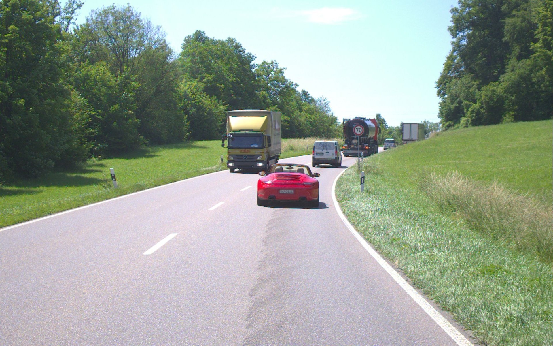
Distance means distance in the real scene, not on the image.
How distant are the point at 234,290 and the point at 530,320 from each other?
3.84m

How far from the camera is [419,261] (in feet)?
45.8

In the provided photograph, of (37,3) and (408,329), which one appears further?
(37,3)

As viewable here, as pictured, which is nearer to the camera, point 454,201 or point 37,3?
point 454,201

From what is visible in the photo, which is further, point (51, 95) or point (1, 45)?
point (51, 95)

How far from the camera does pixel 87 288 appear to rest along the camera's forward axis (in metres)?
11.5

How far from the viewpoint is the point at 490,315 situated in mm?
8949

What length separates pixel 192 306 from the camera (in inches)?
400

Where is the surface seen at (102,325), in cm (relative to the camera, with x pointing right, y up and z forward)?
(-157, -141, 901)

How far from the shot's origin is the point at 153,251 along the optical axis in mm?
15770

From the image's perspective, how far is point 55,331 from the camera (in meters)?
8.64

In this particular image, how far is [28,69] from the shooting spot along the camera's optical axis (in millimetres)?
71868

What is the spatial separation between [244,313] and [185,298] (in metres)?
1.20

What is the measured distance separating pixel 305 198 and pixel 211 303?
1753cm

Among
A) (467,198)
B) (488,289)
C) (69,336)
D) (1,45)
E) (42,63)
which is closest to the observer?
(69,336)

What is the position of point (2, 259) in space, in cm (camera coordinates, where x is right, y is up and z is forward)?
(-400, -132, 1448)

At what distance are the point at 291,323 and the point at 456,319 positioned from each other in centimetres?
165

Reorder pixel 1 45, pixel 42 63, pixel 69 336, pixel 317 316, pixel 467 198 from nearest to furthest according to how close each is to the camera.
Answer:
pixel 69 336, pixel 317 316, pixel 467 198, pixel 1 45, pixel 42 63

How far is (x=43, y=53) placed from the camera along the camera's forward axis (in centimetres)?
7040

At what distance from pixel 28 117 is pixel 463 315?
6036 centimetres

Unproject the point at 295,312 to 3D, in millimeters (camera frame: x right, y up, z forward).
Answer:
(207, -1417, 9829)

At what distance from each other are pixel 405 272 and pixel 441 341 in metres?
5.25

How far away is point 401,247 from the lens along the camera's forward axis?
632 inches
